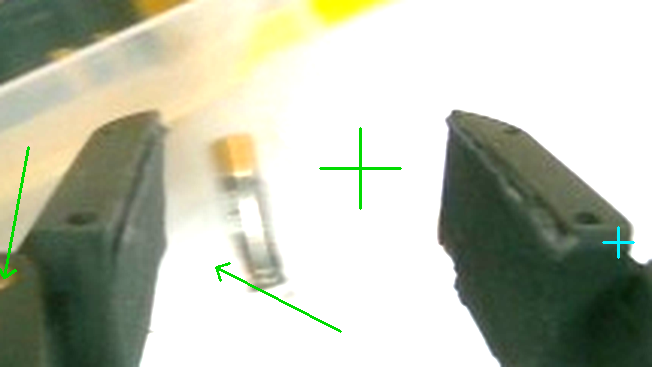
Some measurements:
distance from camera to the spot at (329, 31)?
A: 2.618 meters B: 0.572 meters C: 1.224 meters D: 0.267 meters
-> D
